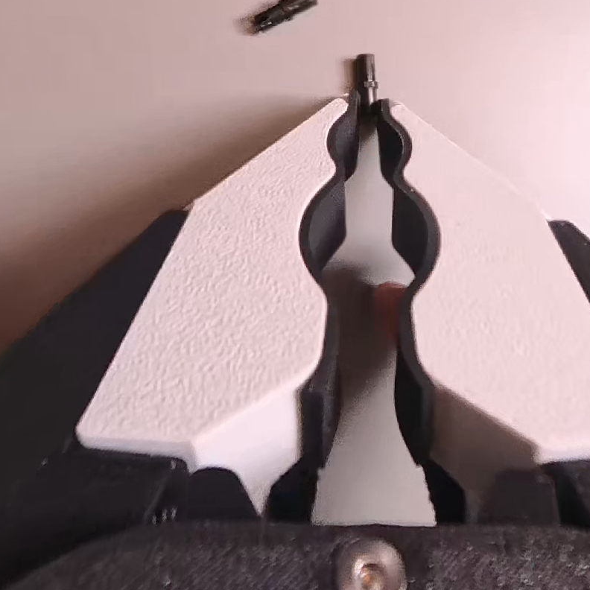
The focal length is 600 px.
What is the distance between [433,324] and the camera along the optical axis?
0.078m

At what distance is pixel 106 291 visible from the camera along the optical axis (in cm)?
8.8

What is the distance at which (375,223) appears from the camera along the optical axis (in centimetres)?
15.3

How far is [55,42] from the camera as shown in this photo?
145 mm

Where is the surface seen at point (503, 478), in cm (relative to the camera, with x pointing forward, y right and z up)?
(6.4, 2.2, -1.8)

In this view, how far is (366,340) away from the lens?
0.158 metres

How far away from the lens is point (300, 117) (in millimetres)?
148

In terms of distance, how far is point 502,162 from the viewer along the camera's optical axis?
151mm

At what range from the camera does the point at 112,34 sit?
0.475 feet

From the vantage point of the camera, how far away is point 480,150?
0.150 metres
